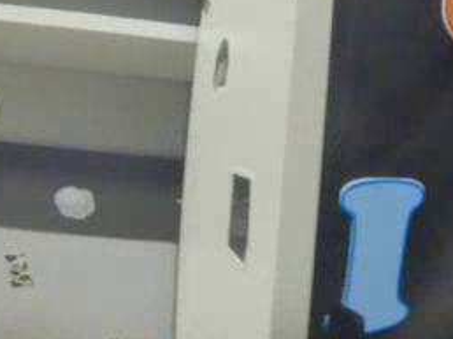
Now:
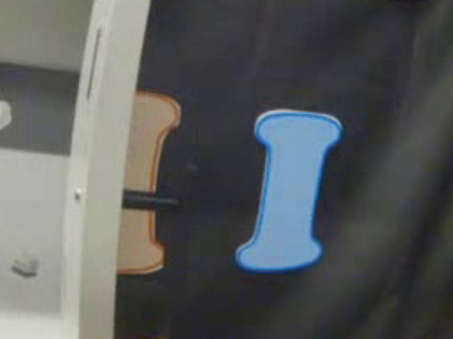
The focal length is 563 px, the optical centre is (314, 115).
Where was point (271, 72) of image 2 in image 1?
[353, 140]
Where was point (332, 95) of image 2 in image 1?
[413, 158]
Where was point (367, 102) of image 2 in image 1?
[448, 162]
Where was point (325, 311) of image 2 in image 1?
out of view
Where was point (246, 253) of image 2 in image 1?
[336, 320]
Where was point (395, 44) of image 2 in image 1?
out of view
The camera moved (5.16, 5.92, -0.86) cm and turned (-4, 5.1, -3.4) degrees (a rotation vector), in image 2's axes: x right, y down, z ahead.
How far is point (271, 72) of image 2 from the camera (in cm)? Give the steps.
Match in image 1: (353, 140)
Lens distortion: too large to triangulate
Estimated depth ≈ 93.7 cm
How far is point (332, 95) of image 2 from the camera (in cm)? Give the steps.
Match in image 1: (413, 158)
Lens distortion: too large to triangulate
Estimated depth ≈ 99.4 cm
